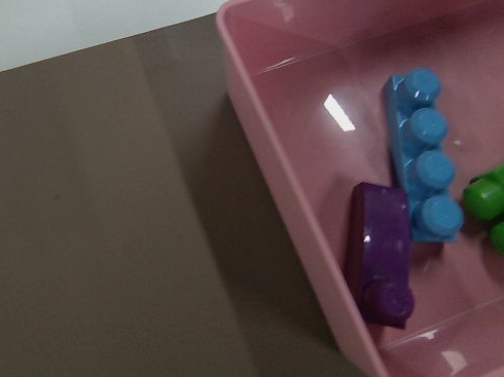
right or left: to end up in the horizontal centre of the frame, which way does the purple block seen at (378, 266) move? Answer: Left
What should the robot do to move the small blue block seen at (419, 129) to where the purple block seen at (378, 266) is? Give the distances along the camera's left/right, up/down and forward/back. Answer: Left 3.9 cm; down 8.9 cm; back 2.9 cm
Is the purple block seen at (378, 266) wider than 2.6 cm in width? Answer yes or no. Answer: Yes
